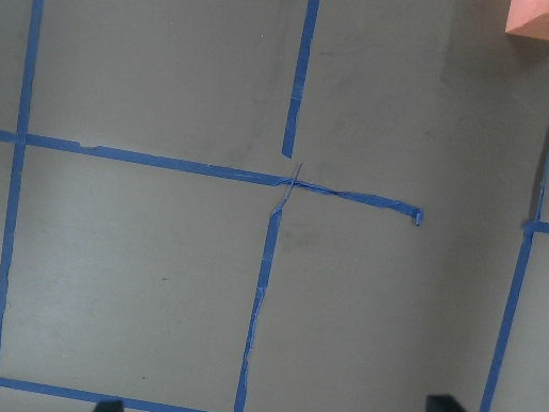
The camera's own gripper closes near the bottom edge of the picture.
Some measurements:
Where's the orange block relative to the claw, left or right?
right
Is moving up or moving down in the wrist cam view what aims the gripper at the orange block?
up
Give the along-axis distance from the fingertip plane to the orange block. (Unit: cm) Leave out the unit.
25.1
